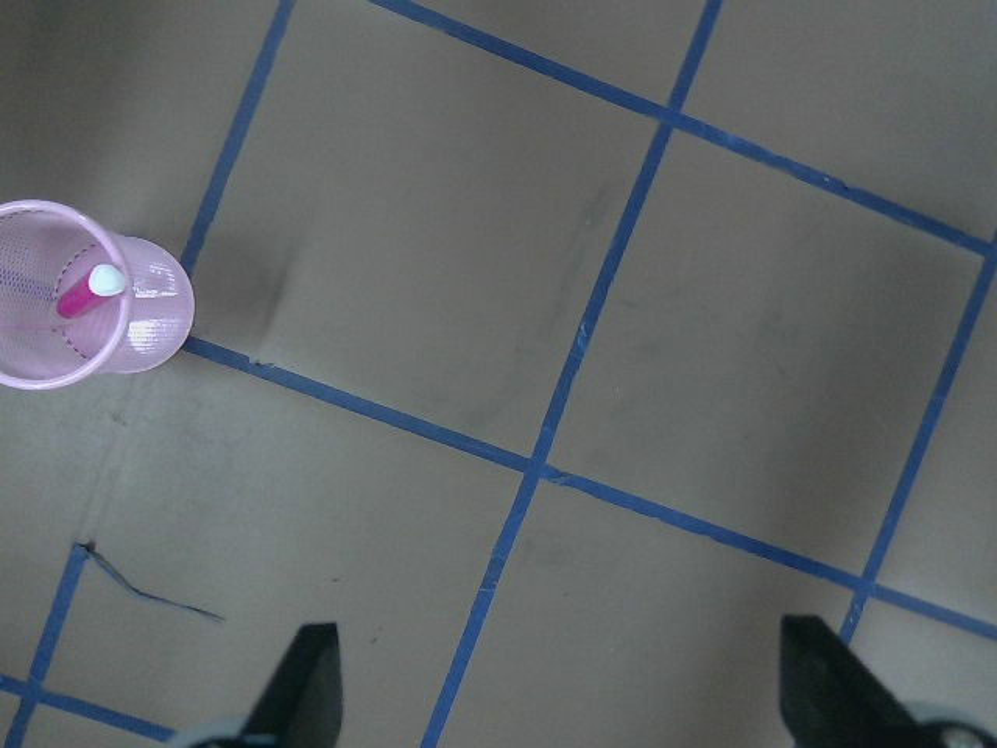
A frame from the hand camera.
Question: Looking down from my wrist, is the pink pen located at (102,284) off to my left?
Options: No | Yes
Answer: Yes

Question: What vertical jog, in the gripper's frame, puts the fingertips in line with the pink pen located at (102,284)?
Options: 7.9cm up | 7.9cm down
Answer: 7.9cm up

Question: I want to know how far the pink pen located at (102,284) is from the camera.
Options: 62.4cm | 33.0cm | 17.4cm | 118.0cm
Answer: 33.0cm

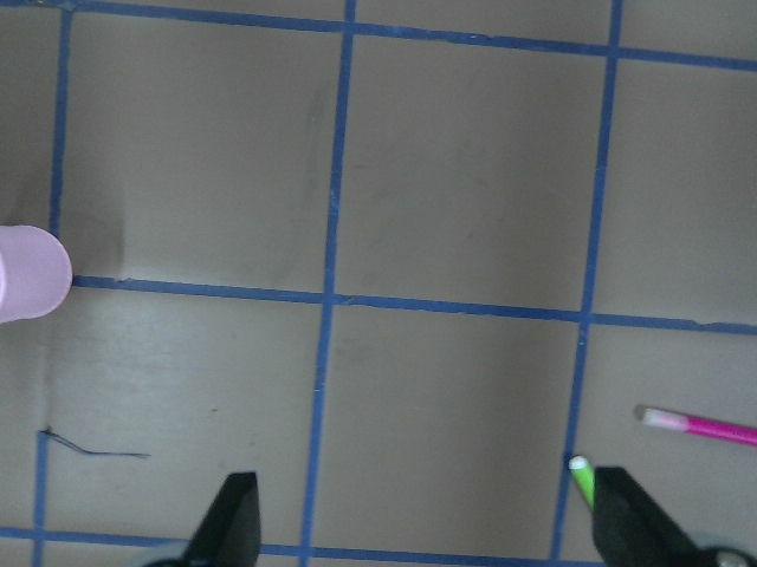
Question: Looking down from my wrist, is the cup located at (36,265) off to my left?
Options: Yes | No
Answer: Yes

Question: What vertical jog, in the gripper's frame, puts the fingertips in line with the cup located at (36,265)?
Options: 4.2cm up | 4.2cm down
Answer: 4.2cm up

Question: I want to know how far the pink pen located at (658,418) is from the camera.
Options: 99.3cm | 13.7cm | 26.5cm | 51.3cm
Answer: 51.3cm

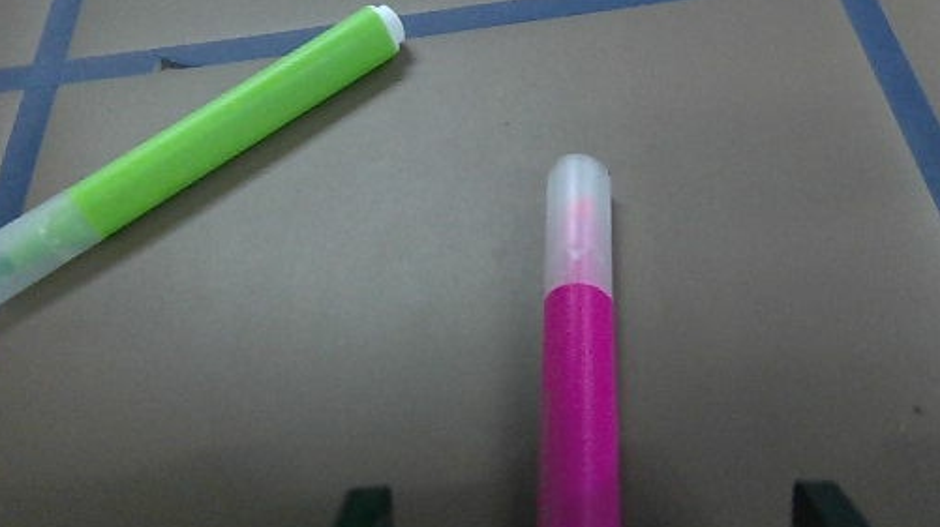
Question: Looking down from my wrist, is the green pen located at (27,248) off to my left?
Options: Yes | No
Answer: Yes

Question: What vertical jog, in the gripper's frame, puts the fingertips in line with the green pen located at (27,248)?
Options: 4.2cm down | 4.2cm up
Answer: 4.2cm up

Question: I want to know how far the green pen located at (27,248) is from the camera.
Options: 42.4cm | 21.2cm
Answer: 21.2cm

